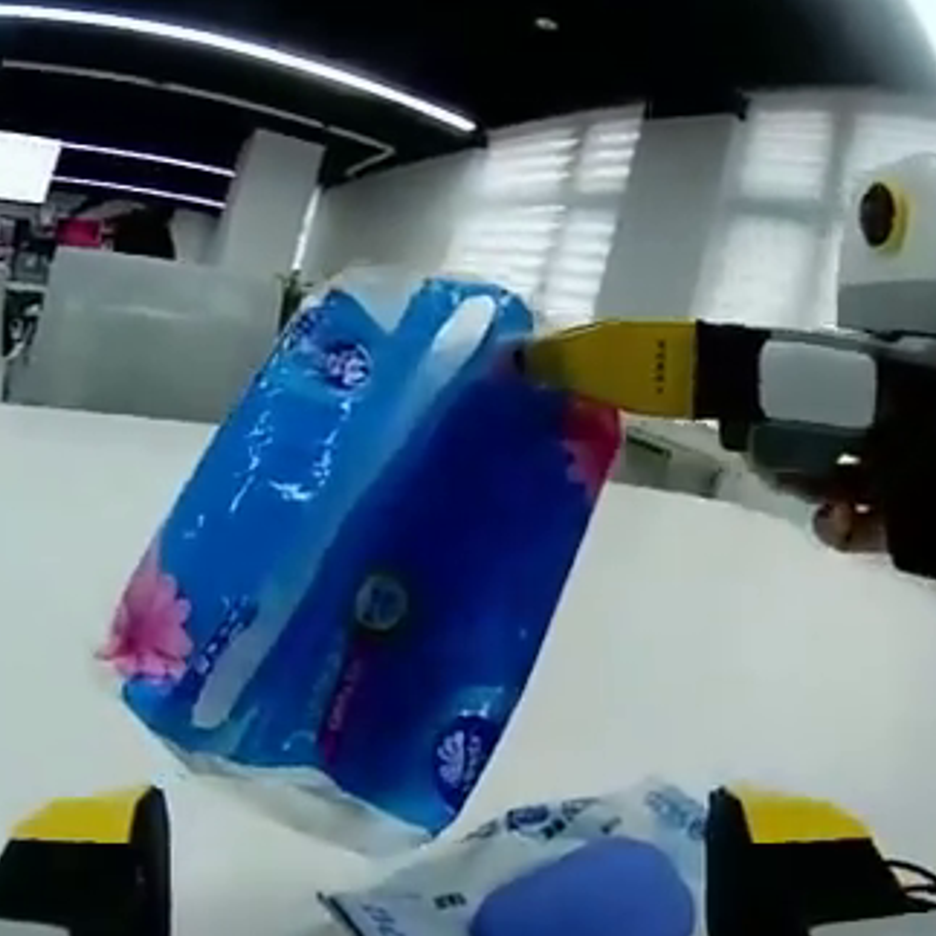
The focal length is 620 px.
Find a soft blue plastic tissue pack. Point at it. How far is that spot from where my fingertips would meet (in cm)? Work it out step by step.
Where the fingertips would meet: pixel (445, 751), depth ~ 12.4 cm
Soft blue plastic tissue pack: pixel (343, 589), depth ~ 12.7 cm
Ahead = object depth - fingertip depth = 12.7 - 12.4 = 0.3 cm
Right of the fingertips ~ -2.1 cm
Down from the fingertips ~ -3.5 cm
Distance = sqrt(ahead**2 + right**2 + down**2) = sqrt(0.3**2 + (-2.1)**2 + (-3.5)**2) = 4.1 cm
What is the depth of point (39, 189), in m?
2.146
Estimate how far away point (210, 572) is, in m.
0.127
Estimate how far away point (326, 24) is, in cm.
274.9
